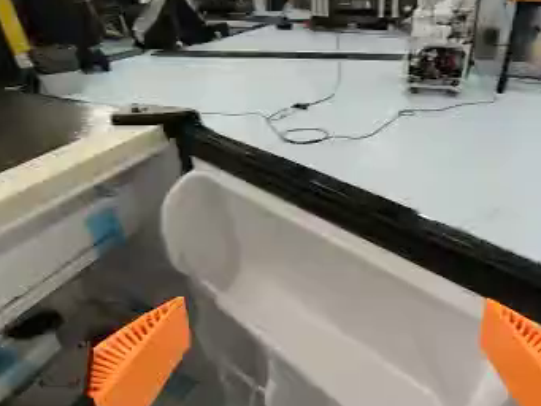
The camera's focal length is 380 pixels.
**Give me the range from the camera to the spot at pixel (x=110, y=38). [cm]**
It's roughly 551 centimetres from the lens.

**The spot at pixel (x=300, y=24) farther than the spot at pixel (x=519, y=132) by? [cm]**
405 centimetres behind.

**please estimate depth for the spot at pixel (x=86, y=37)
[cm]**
Roughly 425 centimetres from the viewpoint.

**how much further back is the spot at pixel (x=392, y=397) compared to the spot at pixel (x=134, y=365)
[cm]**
17 centimetres.

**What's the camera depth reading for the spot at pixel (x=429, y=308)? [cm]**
Around 27 centimetres.

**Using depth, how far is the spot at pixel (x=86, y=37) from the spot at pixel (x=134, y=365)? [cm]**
approx 478 centimetres

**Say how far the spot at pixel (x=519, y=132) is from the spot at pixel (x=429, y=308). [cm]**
It comes to 258 centimetres.

